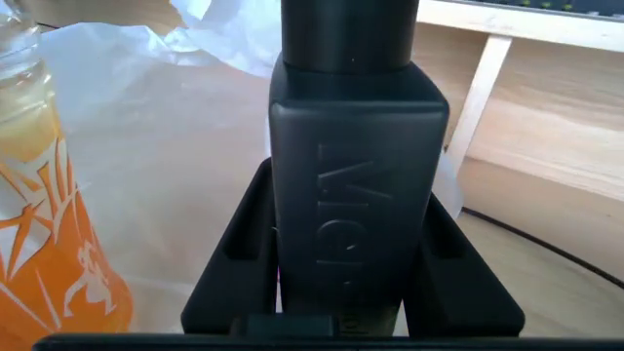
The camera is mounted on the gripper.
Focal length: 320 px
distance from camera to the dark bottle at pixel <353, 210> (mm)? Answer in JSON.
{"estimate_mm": 70}

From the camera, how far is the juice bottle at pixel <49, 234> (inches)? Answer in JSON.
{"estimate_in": 4.4}

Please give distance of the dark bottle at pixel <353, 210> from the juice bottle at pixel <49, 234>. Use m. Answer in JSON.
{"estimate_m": 0.112}

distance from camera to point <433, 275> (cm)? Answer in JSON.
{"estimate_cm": 7.5}

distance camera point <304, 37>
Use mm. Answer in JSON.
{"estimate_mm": 64}

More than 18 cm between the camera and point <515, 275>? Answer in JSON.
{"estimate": true}

